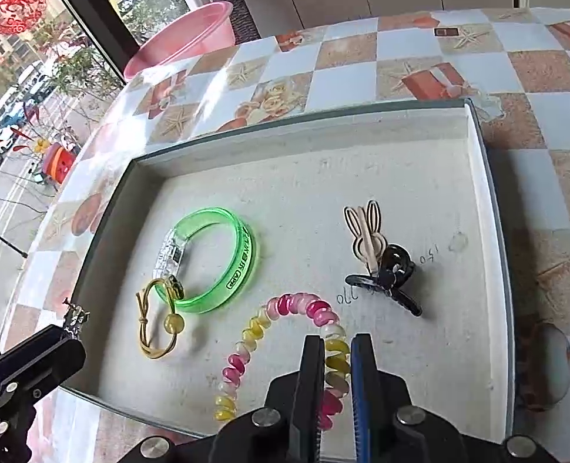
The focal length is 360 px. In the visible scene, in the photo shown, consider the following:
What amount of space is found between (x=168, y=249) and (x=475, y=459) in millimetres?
240

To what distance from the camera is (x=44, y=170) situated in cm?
87.2

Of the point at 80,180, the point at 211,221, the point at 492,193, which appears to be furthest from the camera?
the point at 80,180

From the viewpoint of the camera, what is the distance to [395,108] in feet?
0.745

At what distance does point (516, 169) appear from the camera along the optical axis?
20.1 centimetres

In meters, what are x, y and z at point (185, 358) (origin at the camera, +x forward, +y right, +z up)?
(0.219, -0.066, -0.080)

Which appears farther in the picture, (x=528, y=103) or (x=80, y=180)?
(x=80, y=180)

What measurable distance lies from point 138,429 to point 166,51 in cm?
123.4

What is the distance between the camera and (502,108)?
23.2 cm

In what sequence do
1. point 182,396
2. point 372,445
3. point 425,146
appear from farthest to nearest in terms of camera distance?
point 425,146 > point 182,396 > point 372,445

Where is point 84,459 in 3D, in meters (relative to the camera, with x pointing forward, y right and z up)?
(0.209, -0.166, -0.171)

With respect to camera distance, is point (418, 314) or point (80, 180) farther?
point (80, 180)

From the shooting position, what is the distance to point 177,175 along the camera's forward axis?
1.071 ft

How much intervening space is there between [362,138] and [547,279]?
15.7 centimetres

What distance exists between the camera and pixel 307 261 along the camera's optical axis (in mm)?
220

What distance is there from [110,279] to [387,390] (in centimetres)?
26.6

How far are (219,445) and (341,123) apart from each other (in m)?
0.225

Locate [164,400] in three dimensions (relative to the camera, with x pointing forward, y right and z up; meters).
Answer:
(0.209, -0.082, -0.107)

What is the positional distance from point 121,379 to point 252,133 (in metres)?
0.209

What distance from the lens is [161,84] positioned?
18.26 inches

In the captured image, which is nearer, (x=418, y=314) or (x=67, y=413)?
(x=418, y=314)

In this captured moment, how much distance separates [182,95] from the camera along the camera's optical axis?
425 mm

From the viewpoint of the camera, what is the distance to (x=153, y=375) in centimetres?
22.2
